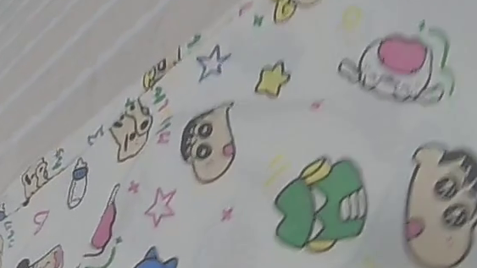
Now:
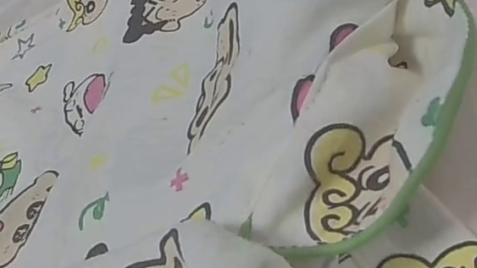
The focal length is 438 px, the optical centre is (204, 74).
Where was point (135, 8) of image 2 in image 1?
out of view
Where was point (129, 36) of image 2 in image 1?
out of view
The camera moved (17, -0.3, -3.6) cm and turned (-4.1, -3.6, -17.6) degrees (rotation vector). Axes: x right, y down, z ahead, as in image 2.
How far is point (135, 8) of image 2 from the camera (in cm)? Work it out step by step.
In image 1: out of view, so can't triangulate
Depth ≈ 25.3 cm
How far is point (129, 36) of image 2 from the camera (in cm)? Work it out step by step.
In image 1: out of view, so can't triangulate
Depth ≈ 23.7 cm
